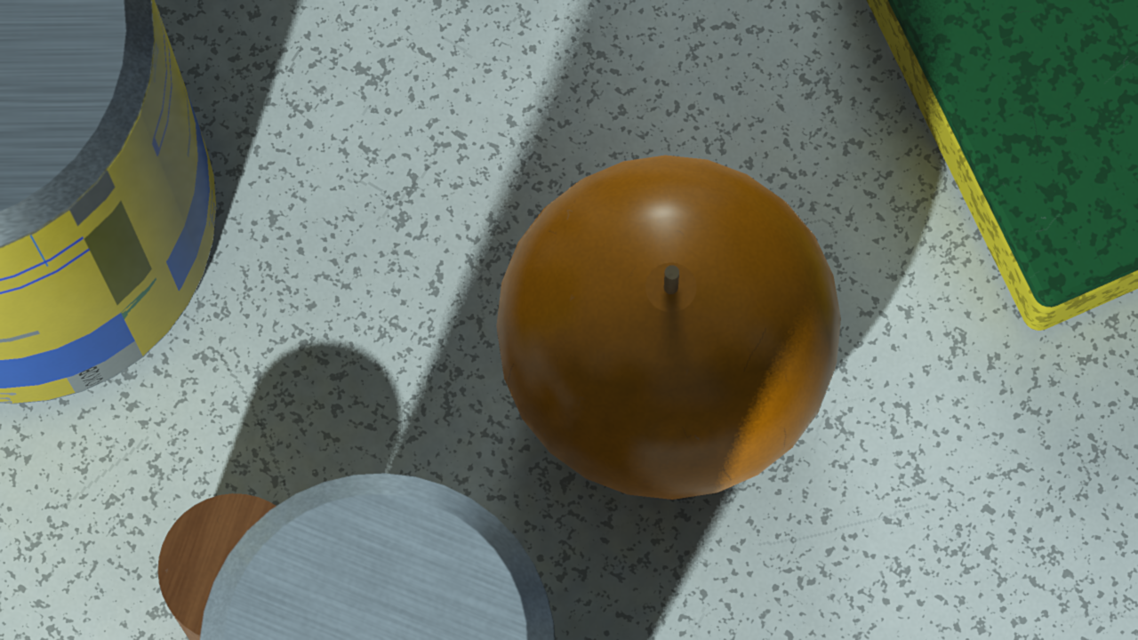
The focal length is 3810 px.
Is pixel column 871, row 40 less than 0.4 m away from where the picture was taken? Answer: no
If you measured straight from pixel column 99, row 454 to pixel column 940, row 626 with a ruler, what would you get (m)? Answer: 0.159 m
Pixel column 99, row 454 is how far from the camera (m)? Answer: 0.709 m
Which is the closer of the two, pixel column 385, row 452 or pixel column 30, row 232? Answer: pixel column 30, row 232
Depth reading at pixel column 178, row 496 (m)? Answer: 0.707 m
Now find how far pixel column 385, row 452 is from pixel column 30, row 232. Measure in m. Answer: 0.118 m
Based on this photo, what's the distance between pixel column 532, row 423 and pixel column 178, row 496 (m)? Answer: 0.074 m
Distance of pixel column 940, row 626 from the lens (m)? Answer: 0.699 m
